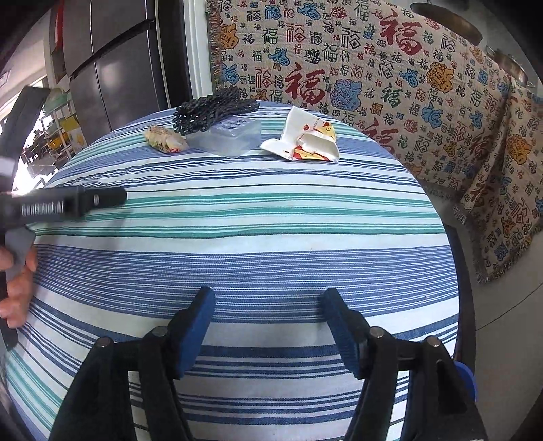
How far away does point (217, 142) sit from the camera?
0.727 feet

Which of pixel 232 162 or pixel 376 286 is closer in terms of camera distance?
pixel 376 286

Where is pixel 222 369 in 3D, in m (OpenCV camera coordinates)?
(-0.025, 0.075, 0.097)

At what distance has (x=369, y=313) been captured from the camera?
0.118 metres

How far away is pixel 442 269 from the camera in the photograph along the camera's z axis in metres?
0.136

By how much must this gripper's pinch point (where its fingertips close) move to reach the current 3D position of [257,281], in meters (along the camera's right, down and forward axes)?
(-0.008, -0.006, 0.004)

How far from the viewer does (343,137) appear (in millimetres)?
284

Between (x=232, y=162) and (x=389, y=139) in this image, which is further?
(x=389, y=139)

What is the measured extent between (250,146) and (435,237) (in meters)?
0.234

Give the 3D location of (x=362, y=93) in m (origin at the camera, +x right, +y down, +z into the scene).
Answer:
(0.266, -0.394, 0.440)

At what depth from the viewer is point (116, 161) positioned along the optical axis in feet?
0.789

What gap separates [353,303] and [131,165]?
300mm

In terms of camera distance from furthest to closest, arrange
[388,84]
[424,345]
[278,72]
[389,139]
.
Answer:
[389,139], [278,72], [388,84], [424,345]

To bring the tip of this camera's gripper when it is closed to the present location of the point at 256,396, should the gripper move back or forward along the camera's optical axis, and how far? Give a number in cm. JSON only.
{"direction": "back", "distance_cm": 4.2}

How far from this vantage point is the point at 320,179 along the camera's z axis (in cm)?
20.5

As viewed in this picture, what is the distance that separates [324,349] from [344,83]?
0.613m

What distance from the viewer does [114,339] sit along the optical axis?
0.324ft

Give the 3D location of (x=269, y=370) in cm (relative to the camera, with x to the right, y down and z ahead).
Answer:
(0.1, 7.5, 9.7)

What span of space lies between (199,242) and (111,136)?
1.318 ft

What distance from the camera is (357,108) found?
0.481m

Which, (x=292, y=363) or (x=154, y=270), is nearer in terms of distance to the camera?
(x=292, y=363)

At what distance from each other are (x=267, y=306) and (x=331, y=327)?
0.135 feet

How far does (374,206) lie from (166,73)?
72.2cm

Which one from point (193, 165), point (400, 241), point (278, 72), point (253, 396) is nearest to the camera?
point (253, 396)

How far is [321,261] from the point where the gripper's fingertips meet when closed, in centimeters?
4.3

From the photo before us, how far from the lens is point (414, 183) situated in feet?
0.712

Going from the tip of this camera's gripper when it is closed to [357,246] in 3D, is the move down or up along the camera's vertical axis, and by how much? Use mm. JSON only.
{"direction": "up", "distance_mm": 27}
